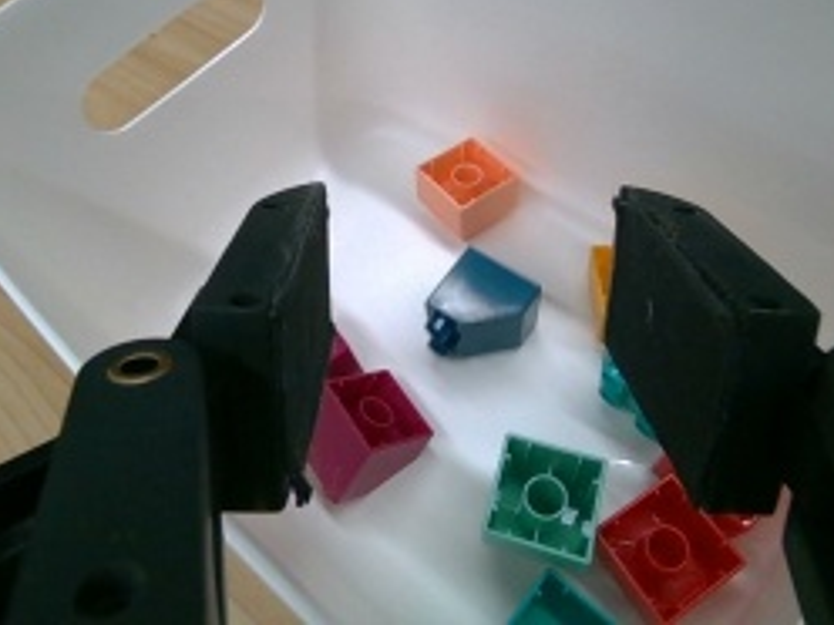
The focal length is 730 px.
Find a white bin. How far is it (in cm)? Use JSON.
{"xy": [506, 8], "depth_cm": 26.2}
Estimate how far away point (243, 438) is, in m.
0.078
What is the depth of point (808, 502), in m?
0.071
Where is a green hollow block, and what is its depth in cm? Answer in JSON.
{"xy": [546, 498], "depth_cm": 23.9}
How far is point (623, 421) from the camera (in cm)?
26.3
